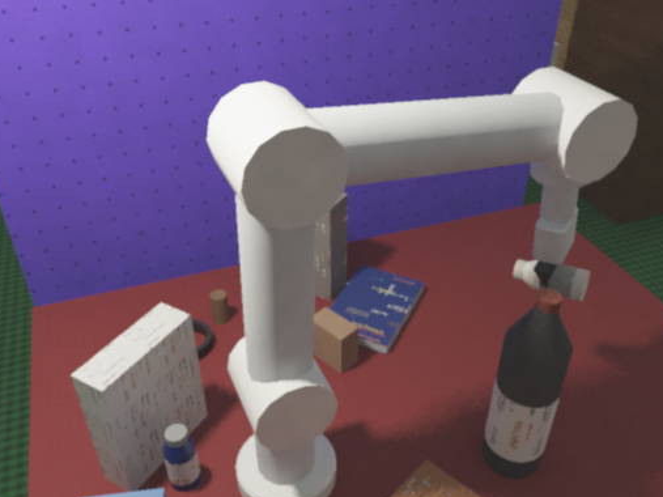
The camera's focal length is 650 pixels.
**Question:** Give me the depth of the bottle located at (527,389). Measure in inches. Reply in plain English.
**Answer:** I'd estimate 33.0 inches.

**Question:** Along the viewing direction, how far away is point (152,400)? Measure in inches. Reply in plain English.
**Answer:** The depth is 35.5 inches.

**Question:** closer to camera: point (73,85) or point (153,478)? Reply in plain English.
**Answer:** The closer one is point (153,478).

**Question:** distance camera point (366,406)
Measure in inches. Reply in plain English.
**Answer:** Roughly 41.7 inches from the viewpoint.

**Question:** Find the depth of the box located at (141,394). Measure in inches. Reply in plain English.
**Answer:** 34.5 inches, roughly.

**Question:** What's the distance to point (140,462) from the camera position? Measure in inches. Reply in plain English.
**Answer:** Maybe 36.2 inches.

